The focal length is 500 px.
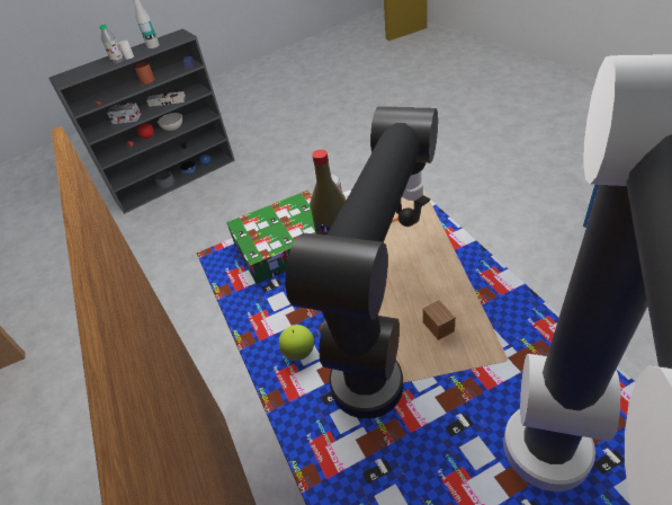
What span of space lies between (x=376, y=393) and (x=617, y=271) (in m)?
0.510

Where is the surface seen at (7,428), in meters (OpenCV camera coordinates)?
(-1.199, 0.642, 1.808)

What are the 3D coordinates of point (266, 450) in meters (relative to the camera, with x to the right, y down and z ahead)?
(-0.228, 0.644, 1.634)

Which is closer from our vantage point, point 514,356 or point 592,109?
point 592,109

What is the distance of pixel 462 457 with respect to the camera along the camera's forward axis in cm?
82.2

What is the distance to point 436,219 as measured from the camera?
1.245m

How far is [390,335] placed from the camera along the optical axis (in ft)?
2.571

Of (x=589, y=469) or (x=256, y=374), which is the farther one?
(x=256, y=374)

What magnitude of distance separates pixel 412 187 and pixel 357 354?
39.9 cm

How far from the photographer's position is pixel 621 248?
450 millimetres

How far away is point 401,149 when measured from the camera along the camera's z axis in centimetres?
86.1

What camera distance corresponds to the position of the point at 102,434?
1.558ft

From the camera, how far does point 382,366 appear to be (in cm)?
78.3

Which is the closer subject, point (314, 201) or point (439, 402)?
point (439, 402)

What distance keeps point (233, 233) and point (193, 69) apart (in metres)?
1.636

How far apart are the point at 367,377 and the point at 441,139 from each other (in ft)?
7.241

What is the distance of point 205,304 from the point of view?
6.990 ft

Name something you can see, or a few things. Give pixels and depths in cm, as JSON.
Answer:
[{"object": "block", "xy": [439, 320], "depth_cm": 96.7}, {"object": "box", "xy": [271, 235], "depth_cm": 118.3}]
